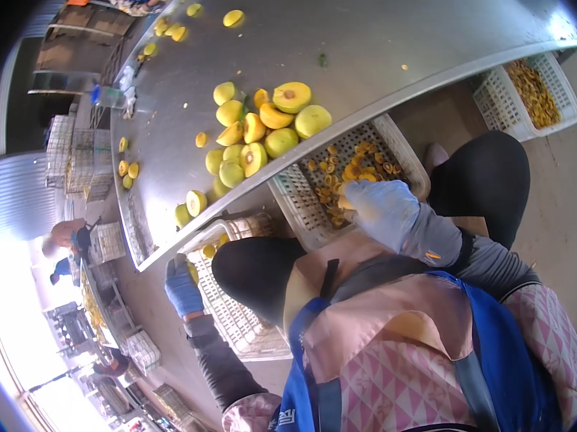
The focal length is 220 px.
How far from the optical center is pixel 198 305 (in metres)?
0.392

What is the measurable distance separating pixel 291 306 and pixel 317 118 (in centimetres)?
35.7

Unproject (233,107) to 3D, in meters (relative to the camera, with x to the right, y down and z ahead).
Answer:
(-0.127, -0.244, 0.446)

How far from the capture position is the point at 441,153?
563mm

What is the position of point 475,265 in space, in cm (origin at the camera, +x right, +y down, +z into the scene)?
(24.5, 6.5, 20.9)

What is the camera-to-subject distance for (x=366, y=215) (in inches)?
11.22

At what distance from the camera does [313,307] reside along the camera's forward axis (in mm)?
319

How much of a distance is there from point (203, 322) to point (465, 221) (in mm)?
505

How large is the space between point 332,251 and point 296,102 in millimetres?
327

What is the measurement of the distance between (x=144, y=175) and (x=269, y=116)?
1.973 ft

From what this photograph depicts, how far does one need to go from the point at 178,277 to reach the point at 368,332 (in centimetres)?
36.2

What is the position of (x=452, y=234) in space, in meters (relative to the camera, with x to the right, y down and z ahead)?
(0.216, 0.023, 0.233)

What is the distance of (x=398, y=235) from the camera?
258 millimetres

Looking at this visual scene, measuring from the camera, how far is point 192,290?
39.3 centimetres

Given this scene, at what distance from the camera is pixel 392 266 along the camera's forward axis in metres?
0.381

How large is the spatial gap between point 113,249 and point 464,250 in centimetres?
247.2

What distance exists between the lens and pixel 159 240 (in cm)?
66.4

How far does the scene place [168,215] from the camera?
0.633m
